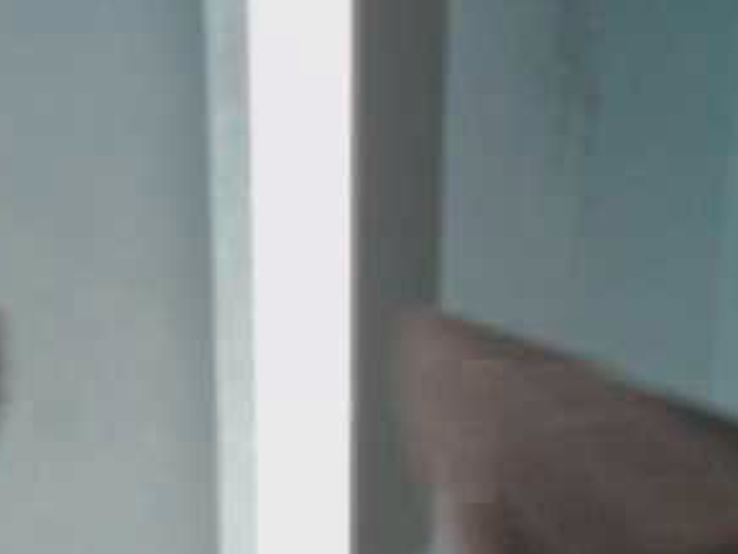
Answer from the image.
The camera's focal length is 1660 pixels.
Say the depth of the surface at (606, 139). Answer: roughly 29.9 centimeters
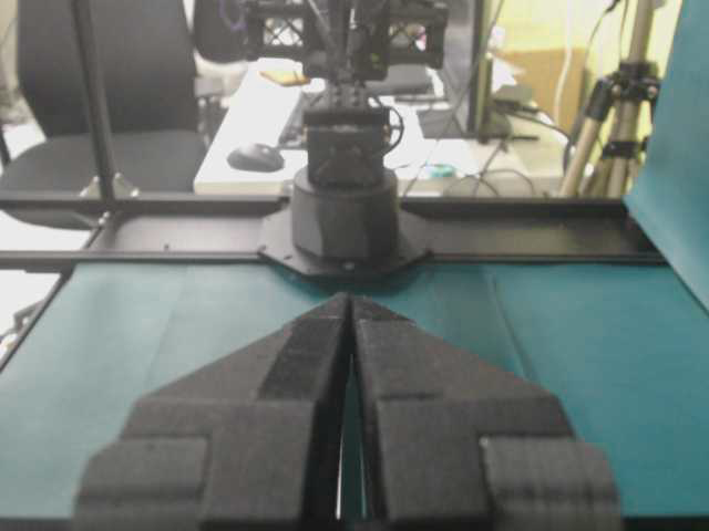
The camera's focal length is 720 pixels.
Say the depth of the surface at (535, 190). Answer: roughly 118.4 centimeters
